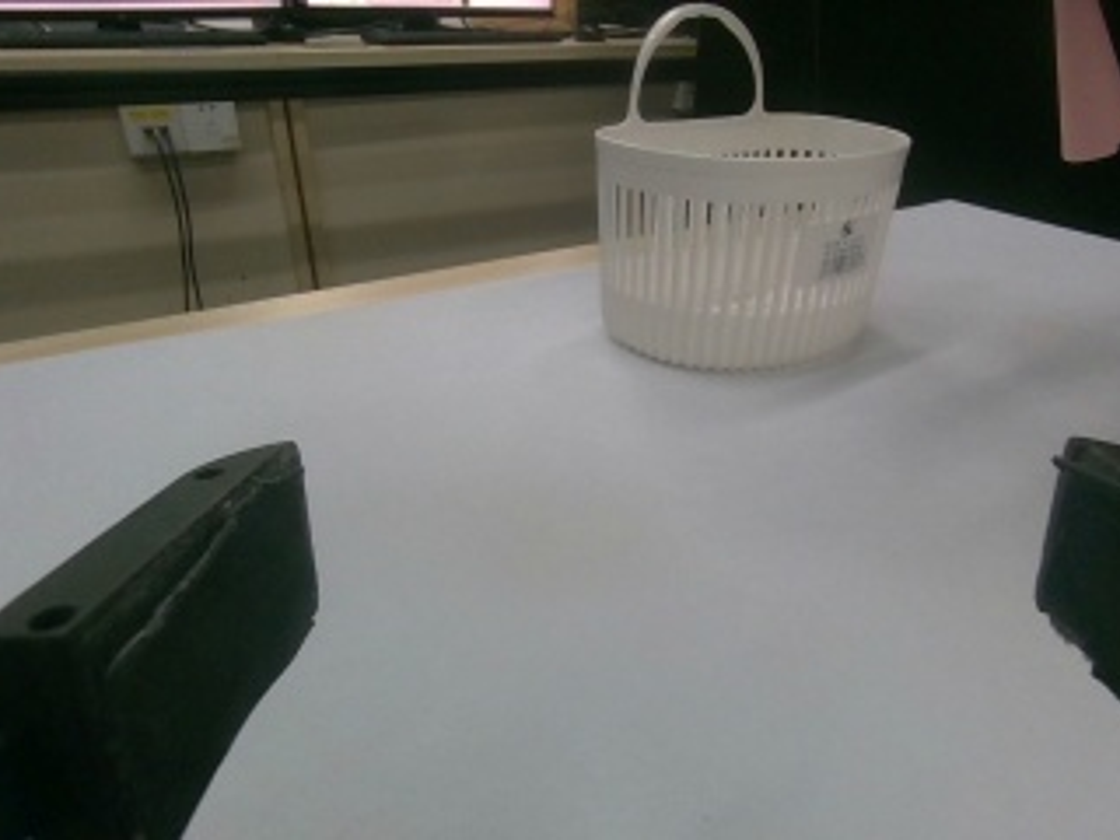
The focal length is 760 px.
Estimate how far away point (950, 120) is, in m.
1.010
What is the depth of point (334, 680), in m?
0.203
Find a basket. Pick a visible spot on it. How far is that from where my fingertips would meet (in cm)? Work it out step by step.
Where the fingertips would meet: pixel (663, 470), depth: about 11.4 cm
Basket: pixel (750, 236), depth: about 33.4 cm
Forward = object depth - fingertip depth = 33.4 - 11.4 = 22.0 cm
Right of the fingertips: about 5.7 cm
Down from the fingertips: about -8.8 cm
Total distance = sqrt(forward^2 + right^2 + down^2) = sqrt(22.0^2 + 5.7^2 + (-8.8)^2) = 24.4 cm
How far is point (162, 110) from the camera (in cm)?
121.5
